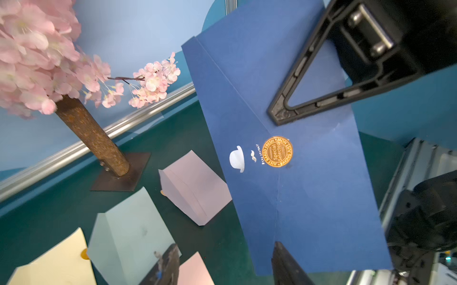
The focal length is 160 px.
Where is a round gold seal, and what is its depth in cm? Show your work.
Position in the image: (276, 149)
Opposite edges: (262, 151), (292, 151)
Apparent size = 292 - 262 = 30 px
Physical size ≈ 2.4 cm
Distance from the camera = focal length × physical size / apparent size = 160 × 2.4 / 30 = 12.8 cm
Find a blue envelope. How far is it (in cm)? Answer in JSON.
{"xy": [305, 204], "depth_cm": 13.2}
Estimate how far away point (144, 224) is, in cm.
38.6
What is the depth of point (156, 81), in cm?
36.6
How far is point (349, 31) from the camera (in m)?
0.097
